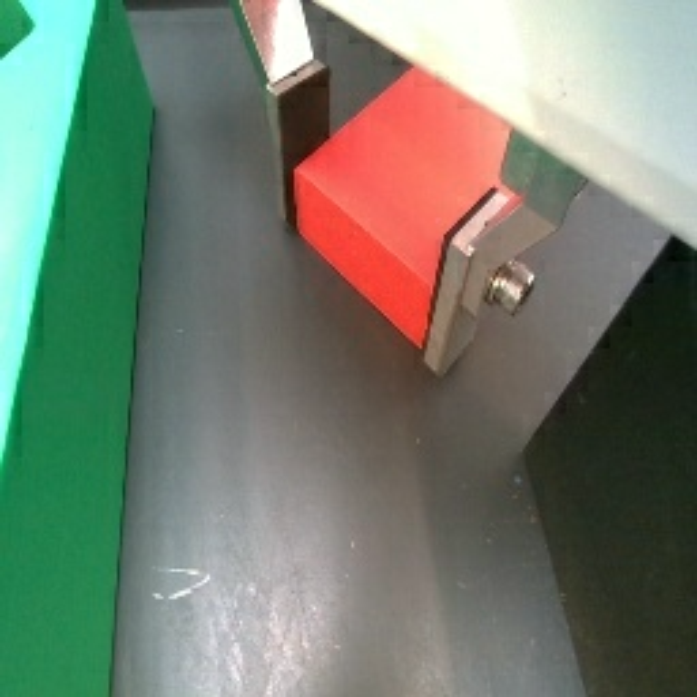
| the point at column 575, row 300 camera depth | 6.0 inches |
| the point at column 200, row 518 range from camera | 4.7 inches |
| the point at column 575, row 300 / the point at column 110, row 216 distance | 6.3 inches |
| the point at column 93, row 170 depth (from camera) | 4.9 inches |
